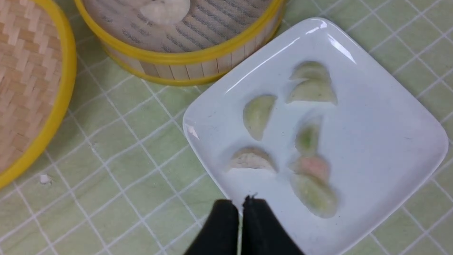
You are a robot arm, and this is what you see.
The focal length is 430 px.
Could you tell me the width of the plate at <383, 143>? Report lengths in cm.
About 23.6 centimetres
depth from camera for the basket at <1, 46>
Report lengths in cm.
About 51.6 centimetres
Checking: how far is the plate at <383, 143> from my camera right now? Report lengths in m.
About 0.490 metres
